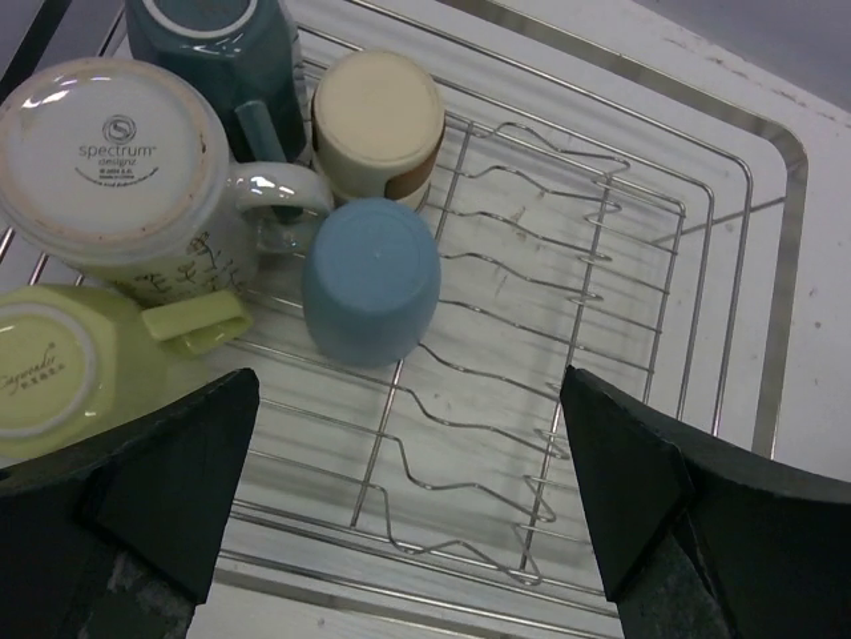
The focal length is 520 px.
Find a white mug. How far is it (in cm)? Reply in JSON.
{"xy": [113, 167], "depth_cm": 19.4}
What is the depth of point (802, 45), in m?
0.460
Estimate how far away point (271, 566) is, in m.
0.310
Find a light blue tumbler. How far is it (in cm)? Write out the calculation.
Position in the image: (370, 281)
Endpoints: (302, 283), (440, 283)
Size in pixels = 440 - 302 = 138 px
Actual size ≈ 6.1 cm
Depth = focal length · actual size / size in pixels = 520 · 6.1 / 138 = 23.0 cm
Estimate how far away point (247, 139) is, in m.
0.253
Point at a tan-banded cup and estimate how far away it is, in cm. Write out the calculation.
Position in the image: (378, 120)
Endpoints: (313, 127), (445, 121)
Size in pixels = √((445 - 313)² + (127 - 121)²) = 132 px
Actual size ≈ 6.5 cm
Depth = focal length · actual size / size in pixels = 520 · 6.5 / 132 = 25.6 cm
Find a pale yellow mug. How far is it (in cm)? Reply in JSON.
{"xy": [67, 366], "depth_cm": 18.3}
